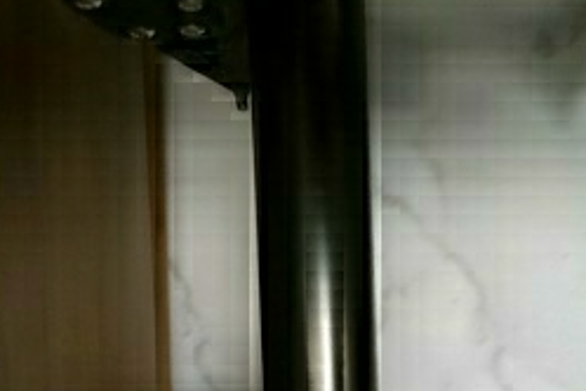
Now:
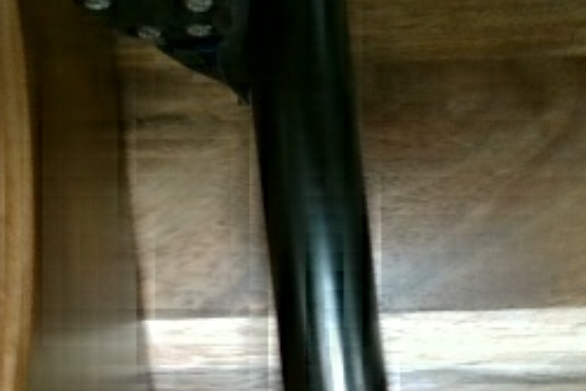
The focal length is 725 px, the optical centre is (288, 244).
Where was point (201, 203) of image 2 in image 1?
out of view
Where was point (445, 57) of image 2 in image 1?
out of view
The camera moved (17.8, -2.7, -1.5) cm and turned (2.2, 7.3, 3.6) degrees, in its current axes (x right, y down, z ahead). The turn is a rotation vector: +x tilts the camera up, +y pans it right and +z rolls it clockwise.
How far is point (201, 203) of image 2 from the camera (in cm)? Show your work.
In image 1: out of view, so can't triangulate
Depth by eye ≈ 20.9 cm
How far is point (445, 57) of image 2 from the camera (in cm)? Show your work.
In image 1: out of view, so can't triangulate
Depth by eye ≈ 20.8 cm
